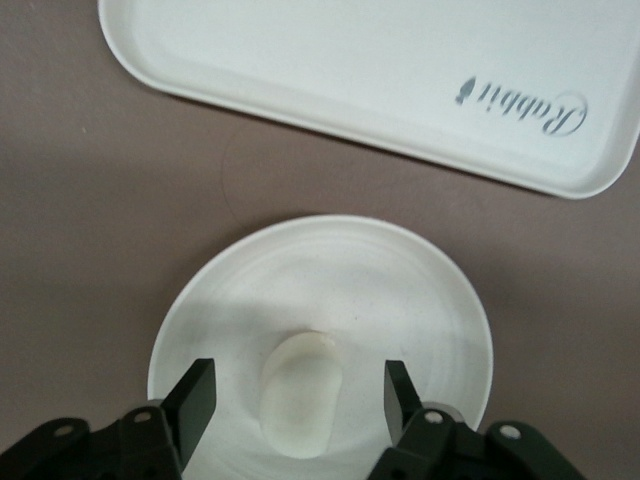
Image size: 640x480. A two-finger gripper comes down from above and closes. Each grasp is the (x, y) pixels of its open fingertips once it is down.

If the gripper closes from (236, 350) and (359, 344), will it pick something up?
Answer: No

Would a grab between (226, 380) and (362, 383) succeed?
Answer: Yes

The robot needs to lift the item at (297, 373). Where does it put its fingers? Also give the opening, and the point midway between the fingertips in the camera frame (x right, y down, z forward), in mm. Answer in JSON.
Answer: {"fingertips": [[240, 374], [347, 390]], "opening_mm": 62, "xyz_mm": [-16, 77, 216]}

